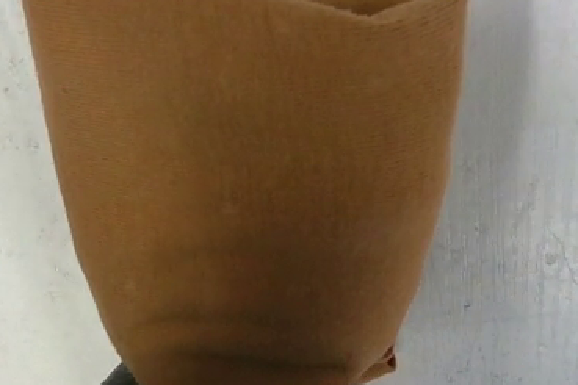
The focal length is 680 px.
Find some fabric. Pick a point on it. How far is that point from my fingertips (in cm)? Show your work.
Where the fingertips would meet: pixel (227, 359), depth: about 14.9 cm
Fabric: pixel (252, 100), depth: about 7.8 cm
Ahead = object depth - fingertip depth = 7.8 - 14.9 = -7.1 cm
Right of the fingertips: about 0.4 cm
Down from the fingertips: about -3.8 cm
Total distance = sqrt(ahead^2 + right^2 + down^2) = sqrt((-7.1)^2 + 0.4^2 + (-3.8)^2) = 8.1 cm
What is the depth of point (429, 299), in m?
0.14
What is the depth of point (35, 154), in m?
0.15
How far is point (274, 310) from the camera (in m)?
0.09
